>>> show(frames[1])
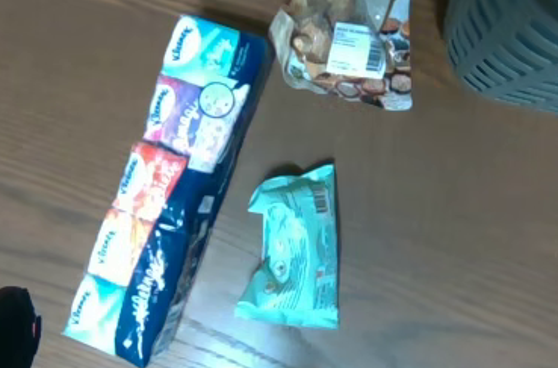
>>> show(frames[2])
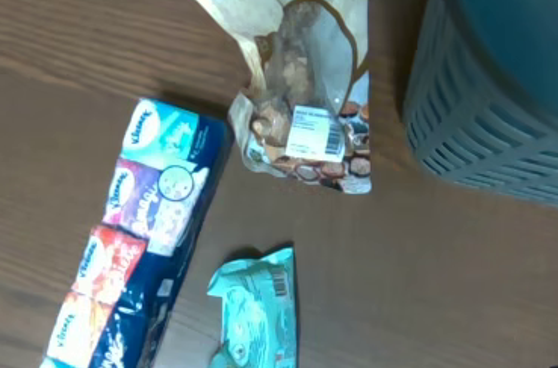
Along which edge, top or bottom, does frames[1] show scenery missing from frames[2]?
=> bottom
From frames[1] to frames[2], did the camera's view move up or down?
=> up
